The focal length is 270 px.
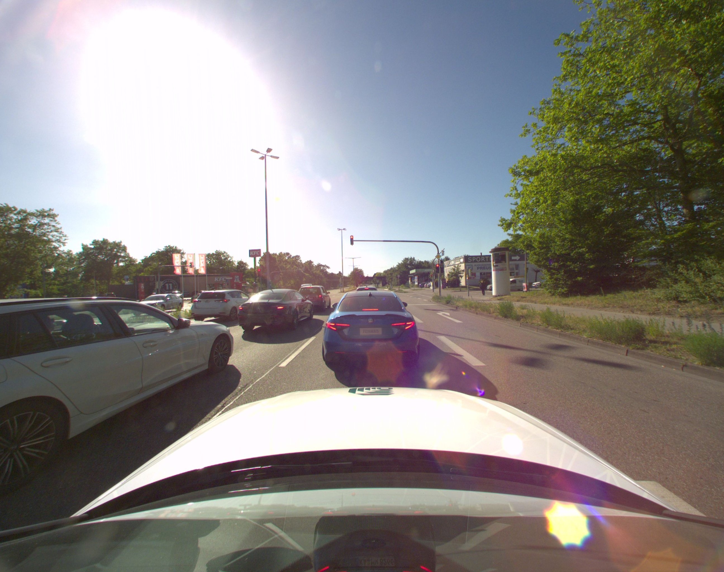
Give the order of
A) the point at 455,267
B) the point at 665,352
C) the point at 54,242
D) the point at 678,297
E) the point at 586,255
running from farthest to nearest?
1. the point at 455,267
2. the point at 54,242
3. the point at 586,255
4. the point at 678,297
5. the point at 665,352

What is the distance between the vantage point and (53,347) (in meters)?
2.46

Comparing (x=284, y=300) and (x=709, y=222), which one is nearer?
(x=284, y=300)

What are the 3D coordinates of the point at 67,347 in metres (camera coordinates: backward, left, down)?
(-2.56, 2.83, 0.59)

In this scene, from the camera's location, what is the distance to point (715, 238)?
10.1 m

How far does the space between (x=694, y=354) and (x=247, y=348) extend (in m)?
8.86

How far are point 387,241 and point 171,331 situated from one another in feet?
72.3

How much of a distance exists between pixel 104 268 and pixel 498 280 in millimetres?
97903

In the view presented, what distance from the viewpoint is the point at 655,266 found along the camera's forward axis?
430 inches

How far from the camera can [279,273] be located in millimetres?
71804

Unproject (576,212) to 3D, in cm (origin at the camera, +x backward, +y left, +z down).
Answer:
(-1381, -1069, -363)

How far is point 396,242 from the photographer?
978 inches

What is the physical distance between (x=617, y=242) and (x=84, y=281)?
340 ft

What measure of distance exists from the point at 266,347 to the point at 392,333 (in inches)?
145

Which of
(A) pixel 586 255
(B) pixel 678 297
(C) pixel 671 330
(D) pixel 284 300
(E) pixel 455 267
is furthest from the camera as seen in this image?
(E) pixel 455 267

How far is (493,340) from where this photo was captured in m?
7.44

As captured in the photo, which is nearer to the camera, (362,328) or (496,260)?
(362,328)

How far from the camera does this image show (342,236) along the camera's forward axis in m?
61.8

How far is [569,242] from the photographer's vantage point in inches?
544

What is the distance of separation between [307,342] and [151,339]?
13.6 feet

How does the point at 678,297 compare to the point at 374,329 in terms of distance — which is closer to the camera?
the point at 374,329

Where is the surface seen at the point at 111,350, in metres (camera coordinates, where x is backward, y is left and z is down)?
(-2.89, 2.72, 0.70)

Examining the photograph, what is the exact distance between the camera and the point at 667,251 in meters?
10.4
